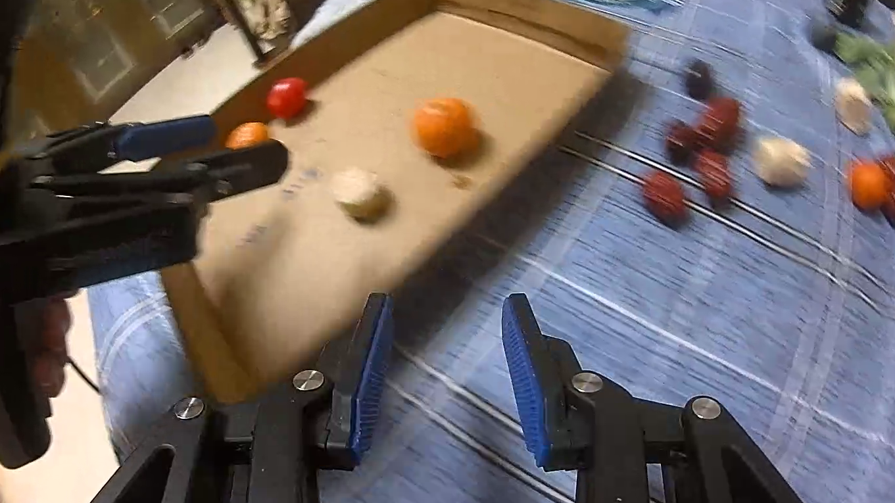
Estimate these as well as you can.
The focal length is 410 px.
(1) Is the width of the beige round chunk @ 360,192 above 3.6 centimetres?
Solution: No.
